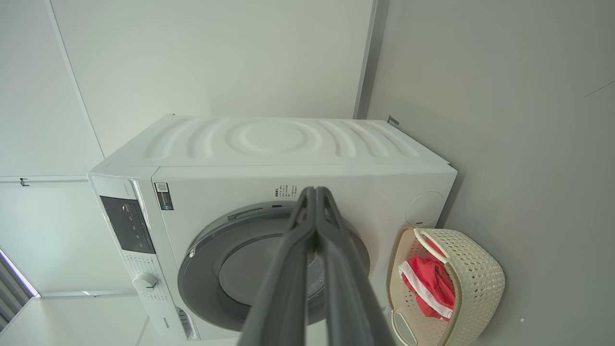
depth from camera for the surface at (457, 259)
=> Roughly 43.5 cm
depth from camera for the surface at (436, 280)
=> Roughly 47.1 cm
depth from camera for the surface at (525, 211)
=> Roughly 40.1 cm
depth from camera for the surface at (129, 109)
=> Roughly 85.0 cm
depth from camera for the surface at (314, 22)
=> Roughly 82.8 cm
depth from camera for the surface at (299, 55)
=> Roughly 87.3 cm
Estimate the real-world distance between the surface at (299, 55) and the surface at (314, 22).
=> Roughly 12.3 cm
